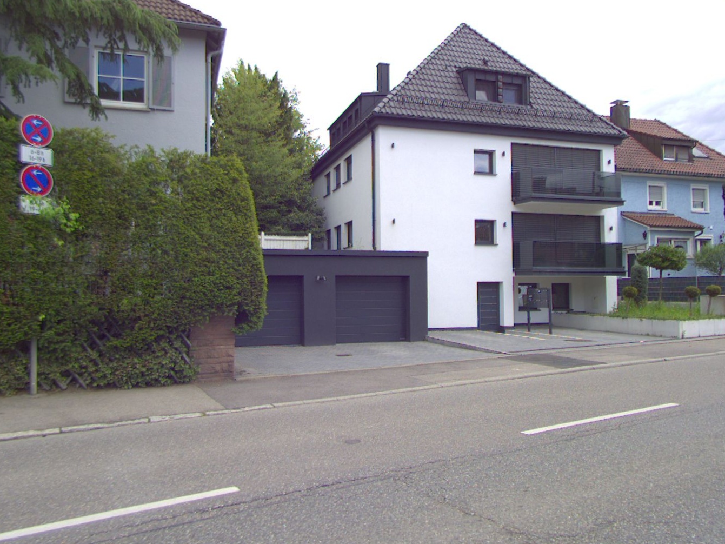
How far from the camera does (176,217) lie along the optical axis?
7.91 m

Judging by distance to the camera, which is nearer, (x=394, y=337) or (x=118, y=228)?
(x=118, y=228)

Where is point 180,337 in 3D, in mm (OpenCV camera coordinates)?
(-2869, 991, 8201)

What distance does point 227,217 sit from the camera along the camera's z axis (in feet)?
28.0

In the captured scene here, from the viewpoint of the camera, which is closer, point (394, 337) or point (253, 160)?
point (394, 337)

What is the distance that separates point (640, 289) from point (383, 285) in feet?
42.4

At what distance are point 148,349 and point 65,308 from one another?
129 cm

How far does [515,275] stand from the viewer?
22586mm

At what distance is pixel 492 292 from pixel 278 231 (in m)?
8.81

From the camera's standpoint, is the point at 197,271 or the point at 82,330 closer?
the point at 82,330

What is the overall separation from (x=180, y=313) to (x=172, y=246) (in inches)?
39.0

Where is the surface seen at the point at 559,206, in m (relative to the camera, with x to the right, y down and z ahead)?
(7.85, -2.54, 21.96)

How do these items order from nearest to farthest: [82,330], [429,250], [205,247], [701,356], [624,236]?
[82,330]
[205,247]
[701,356]
[429,250]
[624,236]

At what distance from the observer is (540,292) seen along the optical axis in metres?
19.0

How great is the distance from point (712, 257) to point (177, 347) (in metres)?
25.4

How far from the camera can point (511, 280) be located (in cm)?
2254

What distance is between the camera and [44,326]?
22.8 feet

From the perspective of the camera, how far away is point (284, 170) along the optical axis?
24.7 m

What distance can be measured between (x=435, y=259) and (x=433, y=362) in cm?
961

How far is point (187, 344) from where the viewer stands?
26.9ft

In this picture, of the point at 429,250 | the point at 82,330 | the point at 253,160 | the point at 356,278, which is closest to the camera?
the point at 82,330

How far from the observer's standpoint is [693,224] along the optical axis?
94.3ft

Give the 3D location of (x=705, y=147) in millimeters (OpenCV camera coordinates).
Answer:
(20799, -7263, 33949)
